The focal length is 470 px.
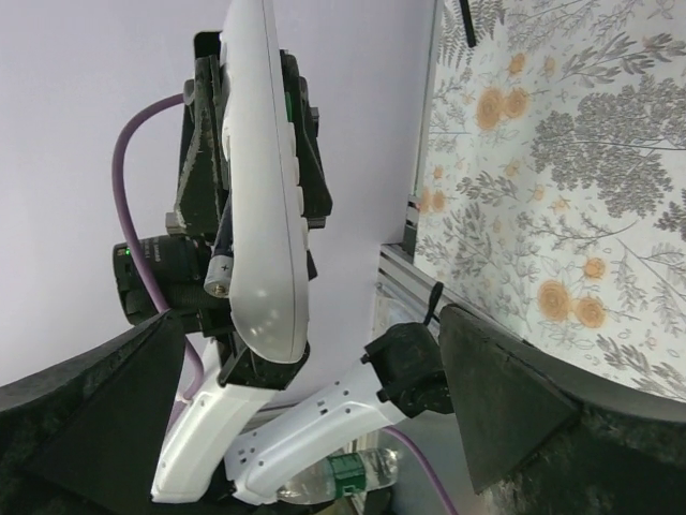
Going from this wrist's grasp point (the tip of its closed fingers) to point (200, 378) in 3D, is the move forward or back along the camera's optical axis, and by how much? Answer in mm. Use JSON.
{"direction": "forward", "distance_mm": 240}

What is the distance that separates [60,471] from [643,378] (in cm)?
41.9

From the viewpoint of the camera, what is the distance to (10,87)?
53.0 centimetres

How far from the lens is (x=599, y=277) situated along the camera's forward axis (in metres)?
0.409

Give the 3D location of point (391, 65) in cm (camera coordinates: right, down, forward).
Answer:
(7.1, -28.4, 69.5)

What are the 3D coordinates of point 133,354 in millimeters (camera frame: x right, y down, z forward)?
(-49, 23, 105)

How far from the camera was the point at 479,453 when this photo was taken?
0.383 feet

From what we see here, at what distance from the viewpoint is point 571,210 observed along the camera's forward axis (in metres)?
0.431

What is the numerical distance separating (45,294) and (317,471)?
1.616ft

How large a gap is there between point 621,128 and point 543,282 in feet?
0.509

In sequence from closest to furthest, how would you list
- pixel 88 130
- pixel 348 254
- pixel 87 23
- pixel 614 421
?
pixel 614 421, pixel 87 23, pixel 88 130, pixel 348 254

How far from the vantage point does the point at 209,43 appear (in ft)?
0.934

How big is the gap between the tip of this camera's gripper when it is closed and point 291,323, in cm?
3.6

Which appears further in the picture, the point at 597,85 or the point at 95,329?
the point at 95,329

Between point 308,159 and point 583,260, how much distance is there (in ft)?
1.060

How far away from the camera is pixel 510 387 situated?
3.86 inches

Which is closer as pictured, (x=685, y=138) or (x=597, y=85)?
(x=685, y=138)

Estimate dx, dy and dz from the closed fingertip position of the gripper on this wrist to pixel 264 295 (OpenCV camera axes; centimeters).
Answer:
(-0.9, -1.1, -3.9)

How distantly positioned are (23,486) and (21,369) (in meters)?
0.729

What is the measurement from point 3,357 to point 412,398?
58.0 centimetres

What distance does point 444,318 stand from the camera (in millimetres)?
152

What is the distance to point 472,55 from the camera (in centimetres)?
54.4

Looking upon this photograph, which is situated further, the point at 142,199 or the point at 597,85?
the point at 142,199

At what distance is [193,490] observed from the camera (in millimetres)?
434

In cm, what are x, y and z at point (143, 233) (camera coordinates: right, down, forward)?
(-28.5, -3.4, 64.2)

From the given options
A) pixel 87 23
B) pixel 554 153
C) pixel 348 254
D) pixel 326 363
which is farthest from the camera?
pixel 326 363

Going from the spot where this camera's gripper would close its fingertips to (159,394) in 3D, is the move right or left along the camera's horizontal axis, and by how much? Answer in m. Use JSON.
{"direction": "left", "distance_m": 0.040}
